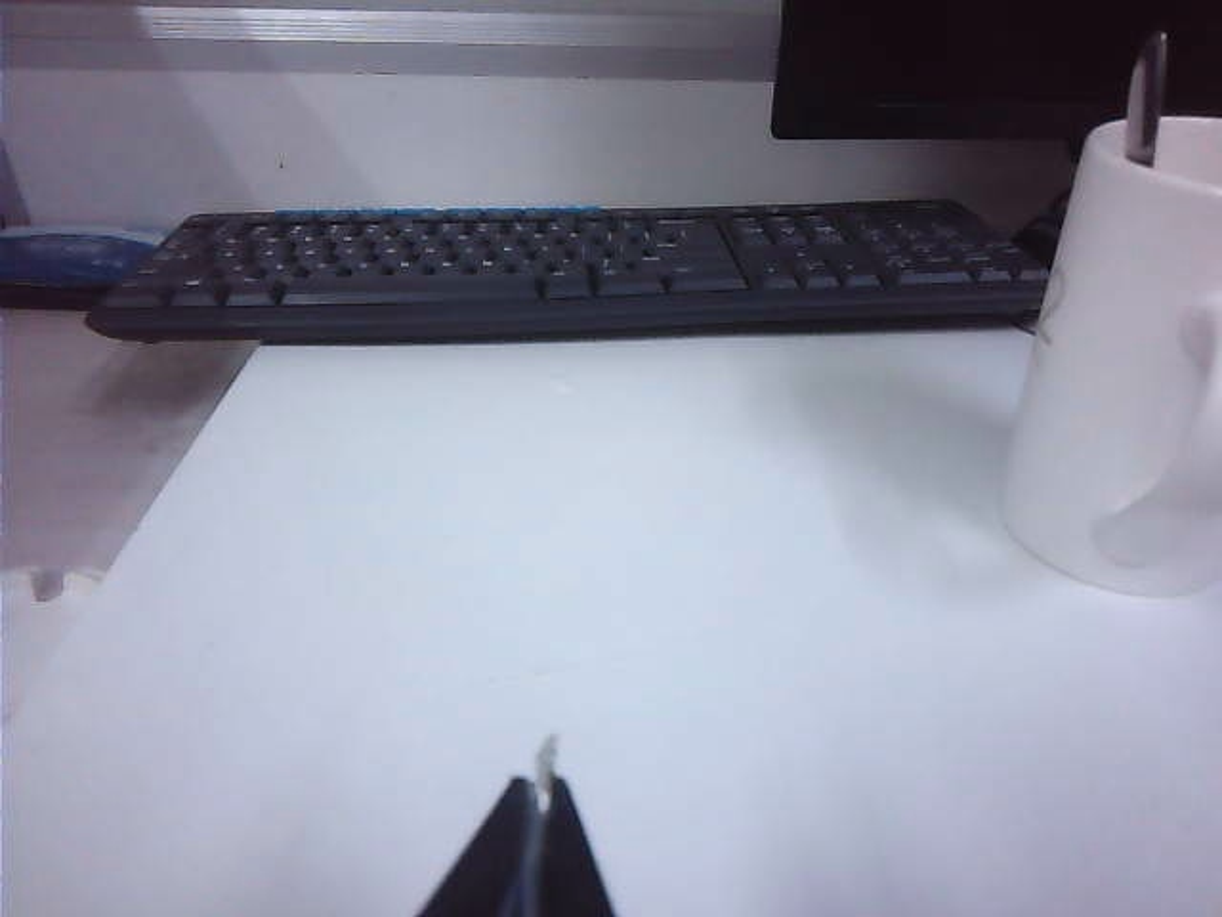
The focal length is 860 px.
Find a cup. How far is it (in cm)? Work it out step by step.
Pixel: (1129, 363)
Edges: (1112, 125), (1112, 587)
Size in the image = 587 - 125 = 462 px
Physical size: about 13.5 cm
Depth = focal length * physical size / size in the image = 860 * 13.5 / 462 = 25.1 cm
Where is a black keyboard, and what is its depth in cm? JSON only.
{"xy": [573, 268], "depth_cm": 41.2}
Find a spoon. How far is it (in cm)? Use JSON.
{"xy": [1148, 96], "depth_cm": 23.4}
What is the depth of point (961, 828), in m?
0.198
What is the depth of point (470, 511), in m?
0.293
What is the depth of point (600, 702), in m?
0.226
